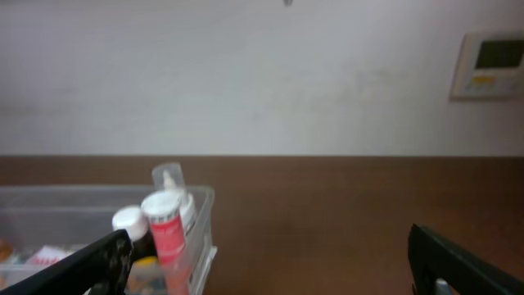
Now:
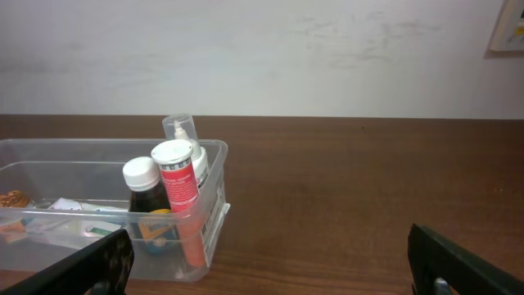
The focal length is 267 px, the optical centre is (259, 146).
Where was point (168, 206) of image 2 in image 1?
[155, 255]
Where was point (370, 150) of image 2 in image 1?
[351, 189]
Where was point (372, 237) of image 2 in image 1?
[353, 278]
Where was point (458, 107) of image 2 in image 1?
[429, 146]
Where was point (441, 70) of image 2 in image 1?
[412, 112]
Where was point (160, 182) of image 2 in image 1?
[149, 232]
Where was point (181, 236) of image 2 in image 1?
[168, 286]
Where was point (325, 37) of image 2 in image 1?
[305, 83]
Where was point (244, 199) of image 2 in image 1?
[230, 242]
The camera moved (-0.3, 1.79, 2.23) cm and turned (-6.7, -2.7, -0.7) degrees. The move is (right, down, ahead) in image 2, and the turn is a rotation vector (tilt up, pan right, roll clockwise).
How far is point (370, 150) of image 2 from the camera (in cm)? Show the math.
Same point in image 1: (351, 189)
Lens distortion: small
With the camera's turn undone = (351, 189) rotated by (6.7, 2.7, 0.7) degrees = (364, 159)
Shift in y = 159 - 150 = 9 px, too small to triangulate
Estimated depth ~ 48.1 cm
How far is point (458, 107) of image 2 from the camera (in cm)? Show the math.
Same point in image 1: (429, 146)
Lens distortion: small
With the camera's turn undone = (429, 146) rotated by (6.7, 2.7, 0.7) degrees = (449, 116)
Shift in x = 449 - 458 = -9 px, too small to triangulate
Estimated depth ~ 57.7 cm
